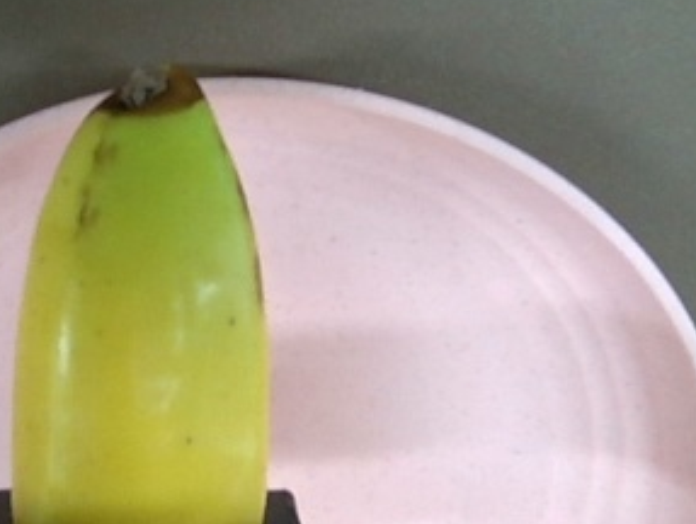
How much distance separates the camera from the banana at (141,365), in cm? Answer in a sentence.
Seen from the camera, the banana at (141,365) lies at a depth of 12.8cm.
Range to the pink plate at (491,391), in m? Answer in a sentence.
From the viewpoint of this photo, the pink plate at (491,391) is 0.205m away.
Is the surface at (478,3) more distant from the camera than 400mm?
no
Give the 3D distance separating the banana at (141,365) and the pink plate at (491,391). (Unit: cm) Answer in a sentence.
The 3D distance between the banana at (141,365) and the pink plate at (491,391) comes to 9.7cm.
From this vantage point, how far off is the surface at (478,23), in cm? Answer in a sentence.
From the viewpoint of this photo, the surface at (478,23) is 17.9cm away.
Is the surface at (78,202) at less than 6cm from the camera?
no
